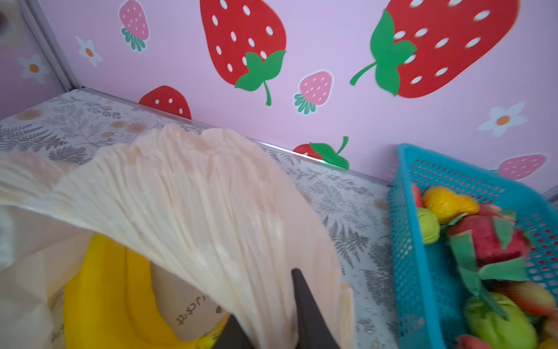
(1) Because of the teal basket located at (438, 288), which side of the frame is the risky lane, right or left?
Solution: right
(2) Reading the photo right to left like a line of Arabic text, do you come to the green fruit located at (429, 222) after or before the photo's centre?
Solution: before
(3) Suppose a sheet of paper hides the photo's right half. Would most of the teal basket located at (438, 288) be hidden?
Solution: yes
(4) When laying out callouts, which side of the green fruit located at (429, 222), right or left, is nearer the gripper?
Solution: left
